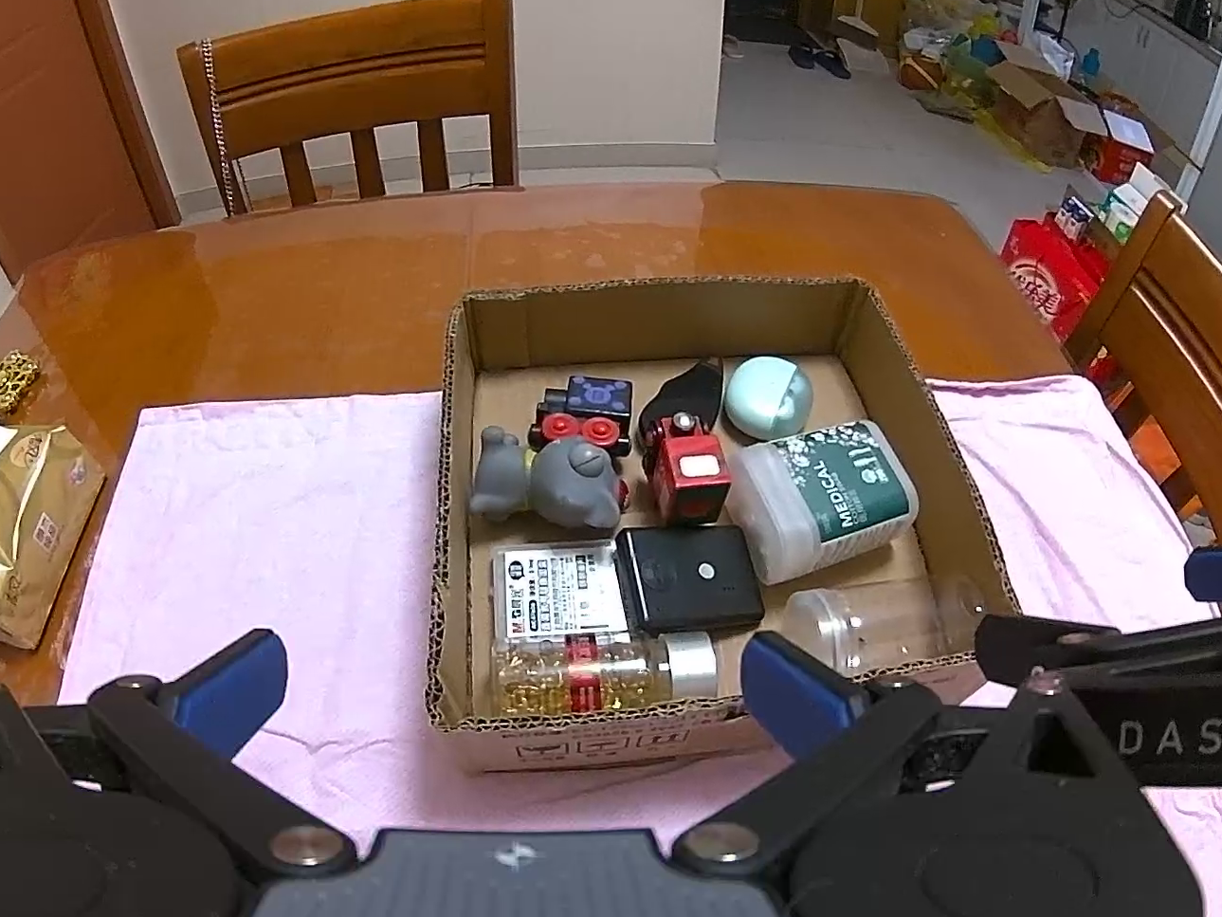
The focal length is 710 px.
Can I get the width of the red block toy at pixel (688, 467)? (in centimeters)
~3.7 cm
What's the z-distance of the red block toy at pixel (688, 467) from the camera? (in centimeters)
~31.6 cm
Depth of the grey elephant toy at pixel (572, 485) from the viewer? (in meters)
~0.321 m
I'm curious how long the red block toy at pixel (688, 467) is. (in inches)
~2.1 in
